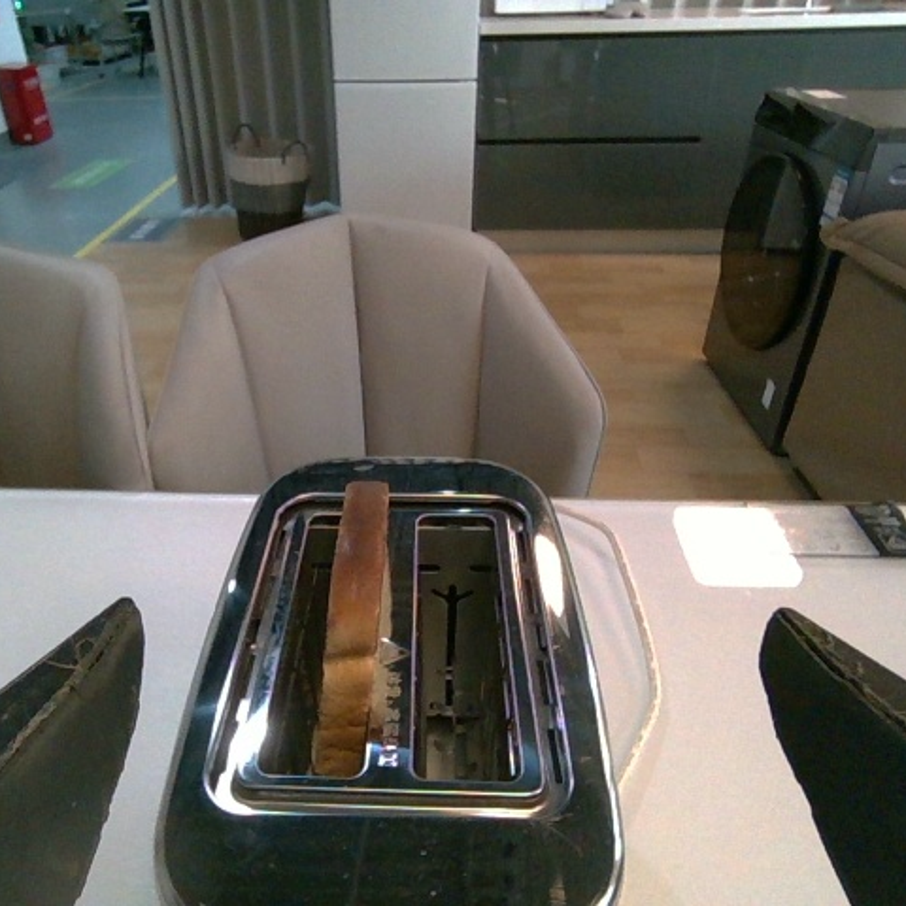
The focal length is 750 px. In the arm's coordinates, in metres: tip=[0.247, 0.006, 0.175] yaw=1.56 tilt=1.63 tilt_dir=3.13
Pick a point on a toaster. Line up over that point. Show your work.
Toaster: pixel (389, 857)
Going straight down, the gripper lands: below the picture
Error right in the picture ≈ -0.011 m
Error up in the picture ≈ 0.067 m
Picture right, in the arm's axes = (cos(yaw), sin(yaw)) = (cos(1.56), sin(1.56)) = (0.011, 1.000)
Picture up, in the arm's axes = (-sin(yaw), cos(yaw)) = (-1.000, 0.011)
Move = error right · picture right + error up · picture up = -0.011 · (0.011, 1.000) + 0.067 · (-1.000, 0.011) = (-0.067, -0.010) m
Target = tip + move = (0.247, 0.006) + (-0.067, -0.010) = (0.180, -0.004) m
Length of the move = √((-0.067)² + (-0.010)²) = 0.068 m
Lined up already (within 0.02 m)? 0.068 ≥ 0.02, so no
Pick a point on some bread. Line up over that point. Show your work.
Bread: pixel (350, 623)
Going straight down, the gripper lands: below the picture
Error right in the picture ≈ -0.025 m
Error up in the picture ≈ 0.140 m
Picture right, in the arm's axes = (cos(yaw), sin(yaw)) = (cos(1.56), sin(1.56)) = (0.011, 1.000)
Picture up, in the arm's axes = (-sin(yaw), cos(yaw)) = (-1.000, 0.011)
Move = error right · picture right + error up · picture up = -0.025 · (0.011, 1.000) + 0.140 · (-1.000, 0.011) = (-0.140, -0.023) m
Target = tip + move = (0.247, 0.006) + (-0.140, -0.023) = (0.107, -0.017) m
Length of the move = √((-0.140)² + (-0.023)²) = 0.142 m
Lined up already (within 0.02 m)? 0.142 ≥ 0.02, so no
